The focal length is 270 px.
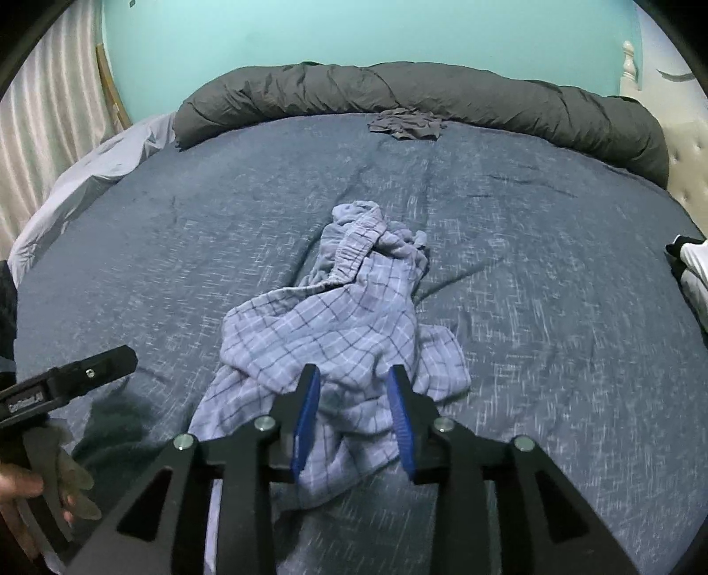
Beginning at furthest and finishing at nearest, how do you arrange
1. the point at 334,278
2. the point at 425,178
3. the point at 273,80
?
the point at 273,80
the point at 425,178
the point at 334,278

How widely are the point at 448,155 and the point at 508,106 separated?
35.2 centimetres

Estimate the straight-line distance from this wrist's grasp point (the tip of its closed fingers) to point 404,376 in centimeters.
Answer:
2.8

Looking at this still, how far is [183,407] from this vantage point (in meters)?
0.182

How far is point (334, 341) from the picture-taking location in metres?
0.162

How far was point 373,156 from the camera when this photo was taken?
435mm

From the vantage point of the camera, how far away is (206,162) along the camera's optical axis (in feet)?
1.757

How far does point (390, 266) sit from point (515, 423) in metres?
0.146

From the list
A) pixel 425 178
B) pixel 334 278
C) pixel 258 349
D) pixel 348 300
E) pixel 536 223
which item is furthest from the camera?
pixel 425 178

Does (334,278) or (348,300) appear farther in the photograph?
(334,278)

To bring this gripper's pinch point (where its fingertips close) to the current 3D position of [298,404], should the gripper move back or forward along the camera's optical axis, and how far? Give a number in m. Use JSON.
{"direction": "back", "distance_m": 0.038}

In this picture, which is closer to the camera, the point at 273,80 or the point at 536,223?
the point at 536,223

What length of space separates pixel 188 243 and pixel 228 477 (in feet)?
1.118

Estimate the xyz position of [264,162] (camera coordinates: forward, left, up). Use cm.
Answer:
(45.3, 17.1, 27.5)

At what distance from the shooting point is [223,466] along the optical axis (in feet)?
0.210

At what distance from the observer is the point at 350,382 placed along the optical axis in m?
0.146

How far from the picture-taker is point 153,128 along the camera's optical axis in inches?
29.92

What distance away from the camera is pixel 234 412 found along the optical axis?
14.0cm

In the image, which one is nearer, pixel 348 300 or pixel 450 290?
pixel 348 300

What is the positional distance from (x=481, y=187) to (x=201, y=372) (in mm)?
413

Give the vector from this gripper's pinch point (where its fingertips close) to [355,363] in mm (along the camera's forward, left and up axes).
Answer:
(23, 1, 6)

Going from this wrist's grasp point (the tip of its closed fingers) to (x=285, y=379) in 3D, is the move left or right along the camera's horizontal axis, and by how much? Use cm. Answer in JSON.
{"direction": "left", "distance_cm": 3.8}

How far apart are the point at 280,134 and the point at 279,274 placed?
530 mm

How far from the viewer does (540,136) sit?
51.5 cm

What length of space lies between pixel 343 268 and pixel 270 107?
749 millimetres

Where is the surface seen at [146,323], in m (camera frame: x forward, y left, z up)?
(0.237, 0.226, -0.016)

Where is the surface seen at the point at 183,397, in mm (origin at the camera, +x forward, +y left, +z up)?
(187, 141, -74)
